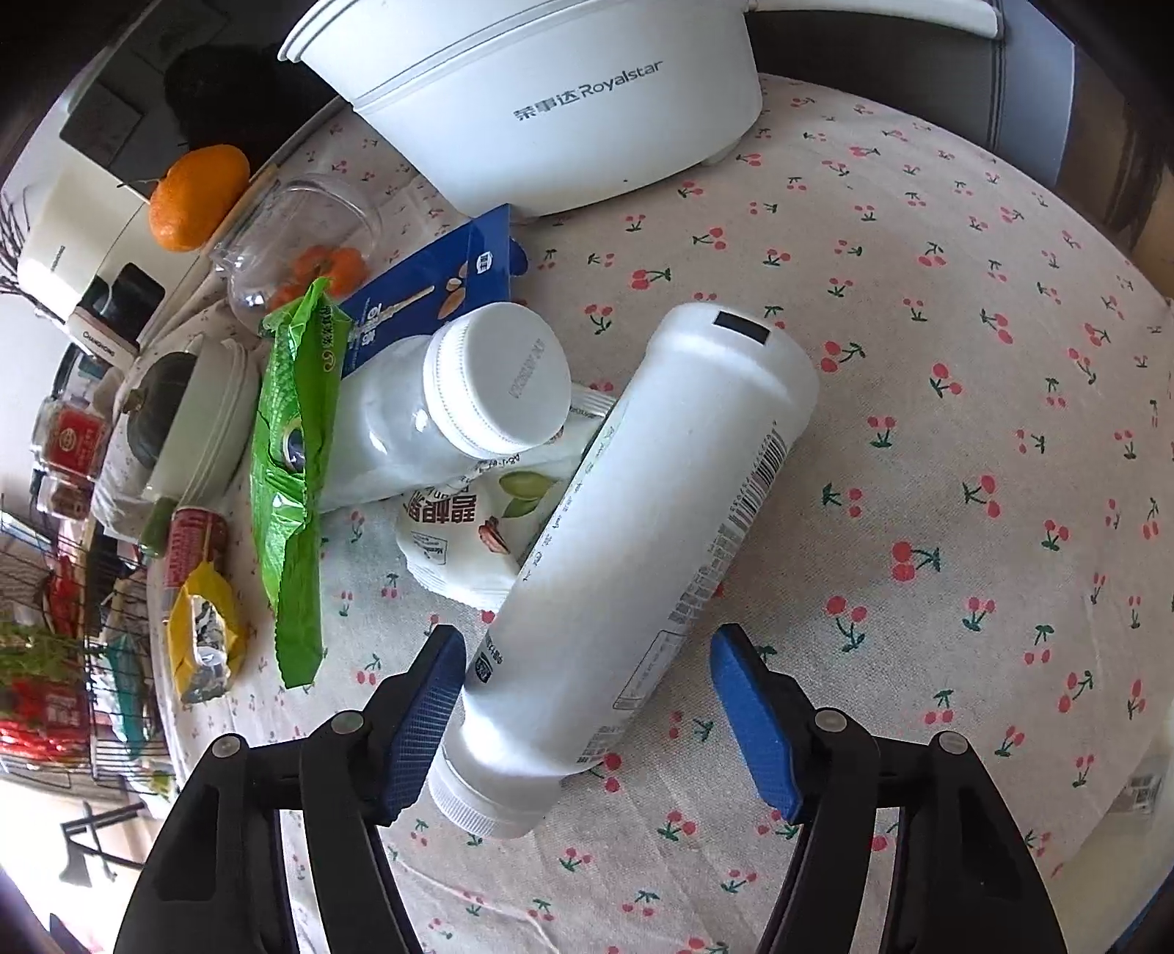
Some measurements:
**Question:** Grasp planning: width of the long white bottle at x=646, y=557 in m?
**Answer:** Approx. 0.044 m

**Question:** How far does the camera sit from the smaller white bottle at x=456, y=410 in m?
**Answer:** Approx. 0.099 m

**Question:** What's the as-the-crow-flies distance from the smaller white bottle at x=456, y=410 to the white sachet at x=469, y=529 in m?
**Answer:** Approx. 0.058 m

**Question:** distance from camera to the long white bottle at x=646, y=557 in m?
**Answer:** Approx. 0.102 m

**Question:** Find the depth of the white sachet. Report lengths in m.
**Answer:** Approx. 0.148 m

